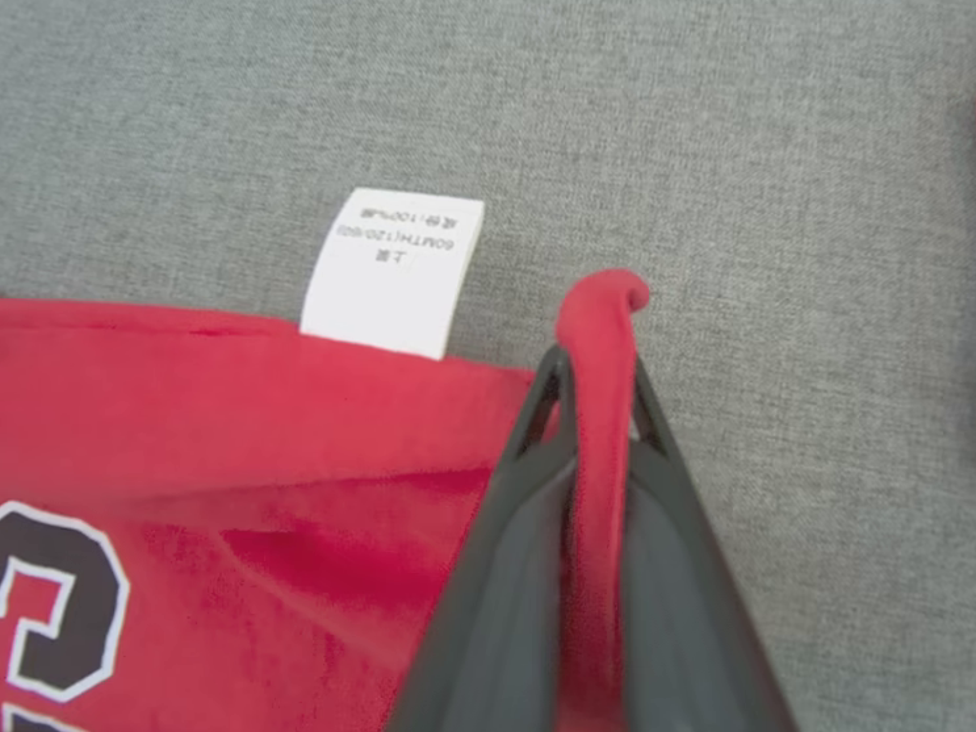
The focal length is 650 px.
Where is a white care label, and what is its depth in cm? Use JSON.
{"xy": [394, 271], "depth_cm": 11.3}
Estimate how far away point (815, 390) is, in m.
0.15
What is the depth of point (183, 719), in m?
0.15
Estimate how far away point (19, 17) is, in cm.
19.9
